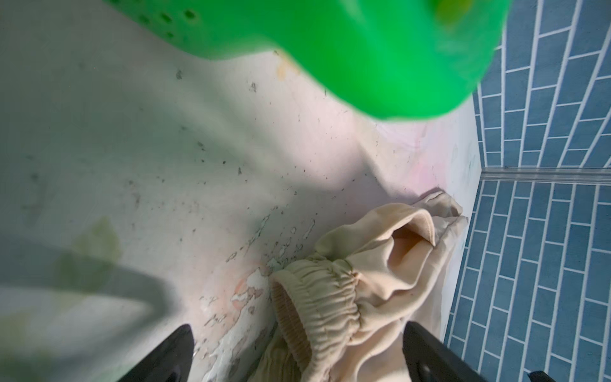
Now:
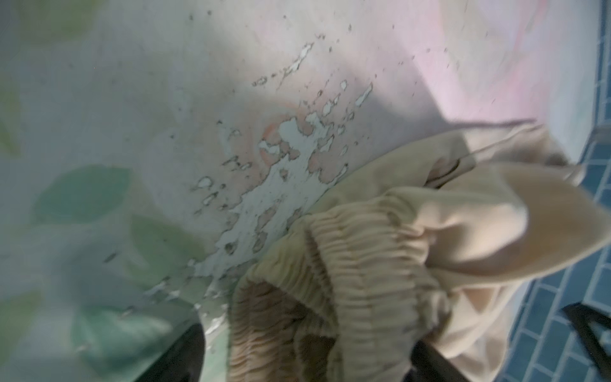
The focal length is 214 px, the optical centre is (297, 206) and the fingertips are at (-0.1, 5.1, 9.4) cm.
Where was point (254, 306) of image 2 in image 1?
out of view
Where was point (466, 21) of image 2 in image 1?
[378, 151]
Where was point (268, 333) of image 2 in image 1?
out of view
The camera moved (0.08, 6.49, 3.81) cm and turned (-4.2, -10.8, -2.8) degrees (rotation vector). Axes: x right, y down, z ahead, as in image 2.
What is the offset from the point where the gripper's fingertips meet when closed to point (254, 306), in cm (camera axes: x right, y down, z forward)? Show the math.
In image 1: out of view, so can't triangulate
Depth by eye ≈ 10.4 cm
Right of the camera ≈ -2.1 cm
Down from the camera ≈ 4.5 cm
Offset = (right, down, depth) - fingertips = (-2.1, 4.5, 10.4) - (-0.1, 5.1, 9.4) = (-2.0, -0.6, 1.0) cm
Between the fingers? maybe
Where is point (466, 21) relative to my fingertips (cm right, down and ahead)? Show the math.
In image 1: (378, 151)
Lens distortion: small
Corrected for the turn = (378, 151) rotated by (4.2, 10.8, 2.8) degrees = (434, 133)
Shift in y = 133 - 21 = 112 px
Pixels from centre = 133 - 206 = -73 px
Depth = (focal length × move down - pixels from centre × move ahead) / shift = (214 × 6.49 - (-73) × 3.81) / 112 = (1388.86 - (-278.13)) / 112 = 1666.99 / 112 = 14.9 cm
Right of the camera ≈ 11.7 cm
Down from the camera ≈ -12.1 cm
Offset = (right, down, depth) - fingertips = (11.7, -12.1, 14.9) - (-0.1, 5.1, 9.4) = (11.8, -17.2, 5.5) cm
Between the fingers? no
